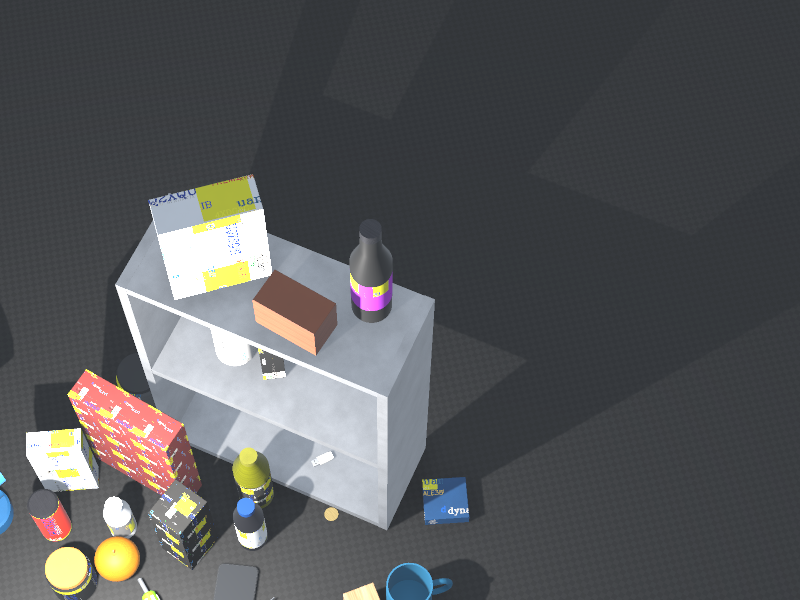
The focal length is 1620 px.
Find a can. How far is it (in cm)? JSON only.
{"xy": [49, 515], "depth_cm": 271.7}
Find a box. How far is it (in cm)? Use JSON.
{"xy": [295, 312], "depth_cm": 228.0}
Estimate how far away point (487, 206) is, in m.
3.138
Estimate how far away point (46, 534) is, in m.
2.797
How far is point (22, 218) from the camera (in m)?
3.118
